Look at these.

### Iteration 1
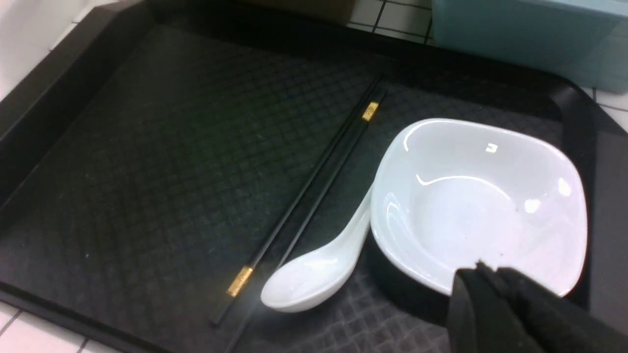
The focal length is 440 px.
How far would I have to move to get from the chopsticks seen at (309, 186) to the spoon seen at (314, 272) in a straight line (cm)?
7.5 centimetres
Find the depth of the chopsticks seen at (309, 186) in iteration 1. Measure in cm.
32.6 centimetres

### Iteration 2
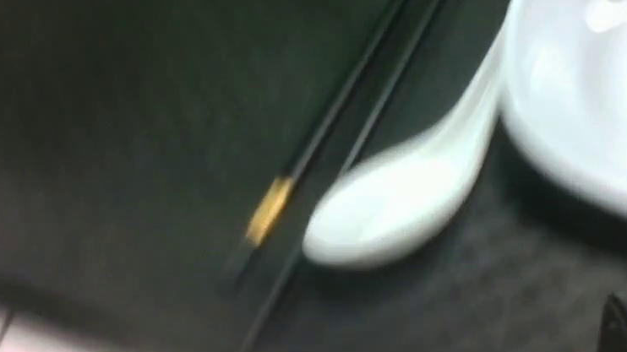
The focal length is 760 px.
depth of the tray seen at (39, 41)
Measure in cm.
32.0 centimetres
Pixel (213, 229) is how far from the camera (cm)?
27.4 centimetres
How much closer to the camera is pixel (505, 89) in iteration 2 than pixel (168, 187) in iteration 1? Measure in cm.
8.6 centimetres
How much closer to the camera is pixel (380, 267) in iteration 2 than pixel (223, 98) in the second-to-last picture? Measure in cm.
11.6 centimetres

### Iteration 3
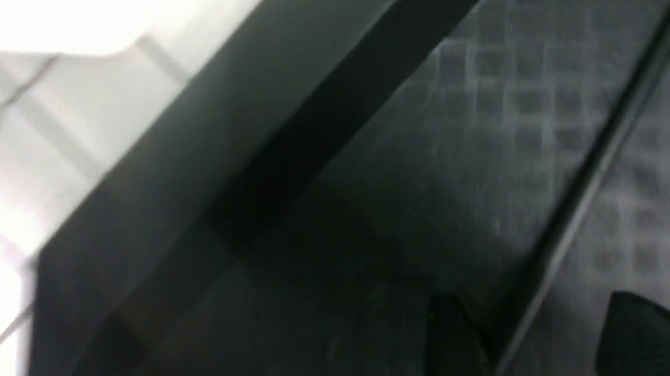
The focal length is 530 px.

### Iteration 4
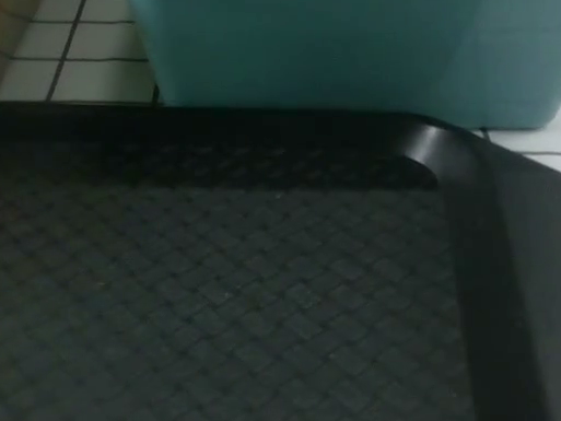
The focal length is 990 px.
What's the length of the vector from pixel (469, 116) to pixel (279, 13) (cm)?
9.8 centimetres
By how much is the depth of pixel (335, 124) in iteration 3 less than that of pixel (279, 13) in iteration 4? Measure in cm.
23.0 centimetres
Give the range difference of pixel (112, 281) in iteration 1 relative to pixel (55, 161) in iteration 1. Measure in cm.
-5.3 centimetres
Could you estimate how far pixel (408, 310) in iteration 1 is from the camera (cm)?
27.5 centimetres
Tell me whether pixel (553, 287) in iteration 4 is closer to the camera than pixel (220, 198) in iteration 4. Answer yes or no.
Yes
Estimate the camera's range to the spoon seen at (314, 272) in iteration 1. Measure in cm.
27.3 centimetres
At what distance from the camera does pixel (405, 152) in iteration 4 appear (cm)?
40.7 centimetres
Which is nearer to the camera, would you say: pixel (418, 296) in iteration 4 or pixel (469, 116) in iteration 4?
Pixel (418, 296) in iteration 4
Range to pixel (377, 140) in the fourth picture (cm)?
41.0 centimetres
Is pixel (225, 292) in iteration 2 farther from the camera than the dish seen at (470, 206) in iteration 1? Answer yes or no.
No
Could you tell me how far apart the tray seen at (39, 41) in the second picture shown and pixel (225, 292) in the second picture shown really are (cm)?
13.5 centimetres
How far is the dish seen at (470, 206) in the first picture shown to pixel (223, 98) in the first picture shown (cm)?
21.5 centimetres
